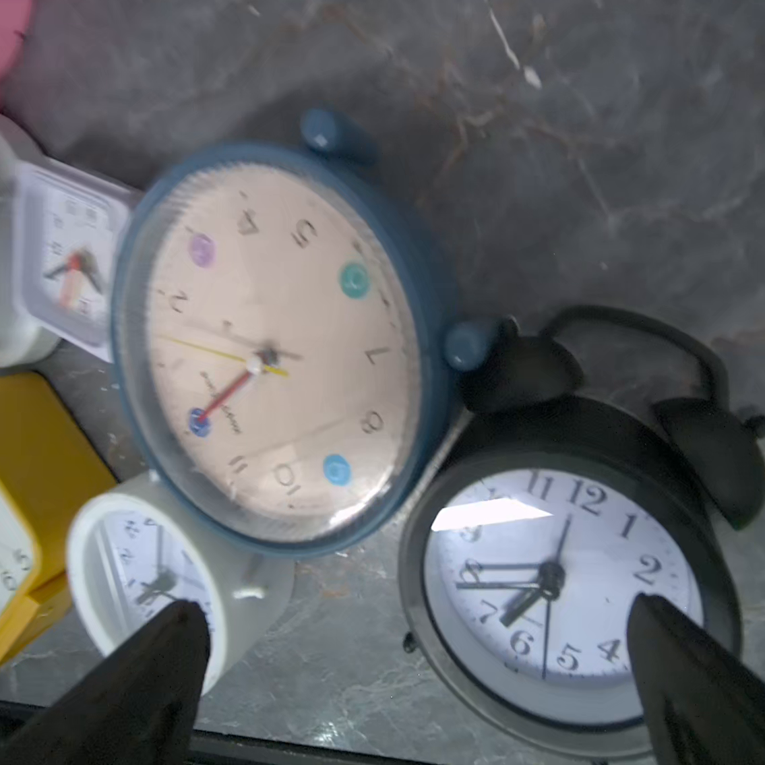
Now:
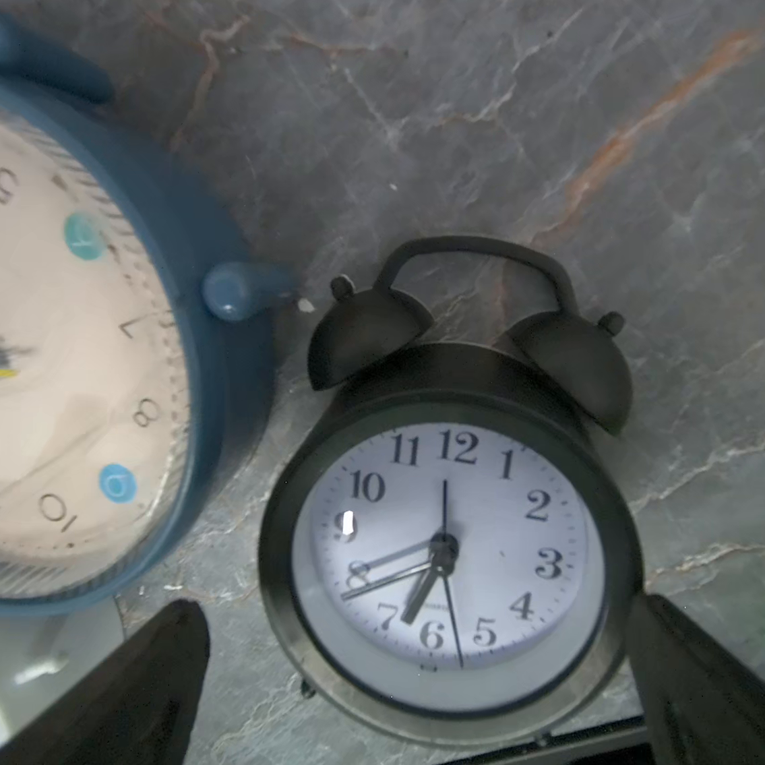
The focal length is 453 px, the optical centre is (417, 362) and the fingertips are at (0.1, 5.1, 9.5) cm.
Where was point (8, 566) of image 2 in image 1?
[243, 509]
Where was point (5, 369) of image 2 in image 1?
[277, 367]
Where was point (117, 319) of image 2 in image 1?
[365, 347]
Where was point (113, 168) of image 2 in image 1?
[395, 239]
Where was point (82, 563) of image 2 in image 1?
[296, 523]
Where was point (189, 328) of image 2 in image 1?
[429, 372]
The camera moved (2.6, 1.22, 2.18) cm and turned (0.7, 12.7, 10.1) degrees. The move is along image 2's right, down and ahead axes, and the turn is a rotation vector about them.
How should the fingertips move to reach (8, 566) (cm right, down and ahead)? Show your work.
Same point in image 1: (243, 509)
Lens distortion: small
Without the rotation = (243, 509) rotated by (-0.7, -12.7, -10.1) degrees = (149, 574)
Parallax in x = 149 - 8 = 141 px
Pixels from centre = 149 - 417 = -268 px
Depth = (focal length × move right - pixels from centre × move ahead) / parallax = (453 × 2.6 - (-268) × 2.18) / 141 = (1177.8 - (-584.24)) / 141 = 1762.04 / 141 = 12.5 cm
Right of the camera ≈ -11.3 cm
Down from the camera ≈ 5.3 cm
From the fingertips = (right, down, depth) - fingertips = (-11.3, 5.3, 12.5) - (0.1, 5.1, 9.5) = (-11.4, 0.2, 3.0) cm
Would the fingertips close on that exact spot? no
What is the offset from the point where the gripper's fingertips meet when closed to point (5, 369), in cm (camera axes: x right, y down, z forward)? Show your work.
Same point in image 1: (277, 367)
Lens distortion: small
Without the rotation = (277, 367) rotated by (-0.7, -12.7, -10.1) degrees = (161, 410)
Parallax in x = 161 - 5 = 156 px
Pixels from centre = 161 - 417 = -256 px
Depth = (focal length × move right - pixels from centre × move ahead) / parallax = (453 × 2.6 - (-256) × 2.18) / 156 = (1177.8 - (-558.08)) / 156 = 1735.88 / 156 = 11.1 cm
Right of the camera = (x - centre x) × depth / focal length = (5 - 417) × 11.1 / 453 = -10.1 cm
Down from the camera = (y - centre y) × depth / focal length = (369 - 362) × 11.1 / 453 = 0.2 cm
From the fingertips = (right, down, depth) - fingertips = (-10.1, 0.2, 11.1) - (0.1, 5.1, 9.5) = (-10.2, -4.9, 1.6) cm
Would the fingertips close on that exact spot? no
